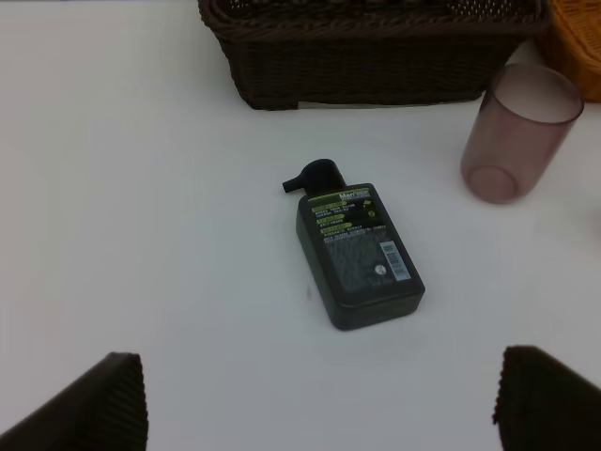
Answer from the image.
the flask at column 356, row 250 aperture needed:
6.8 centimeters
